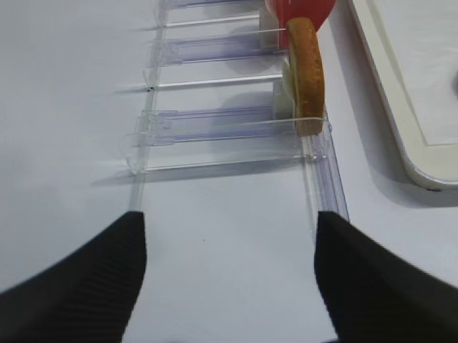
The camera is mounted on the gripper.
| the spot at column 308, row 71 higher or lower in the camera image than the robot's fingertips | higher |
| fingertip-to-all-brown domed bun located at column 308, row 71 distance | 17 centimetres |
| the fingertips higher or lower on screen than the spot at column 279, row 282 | higher |
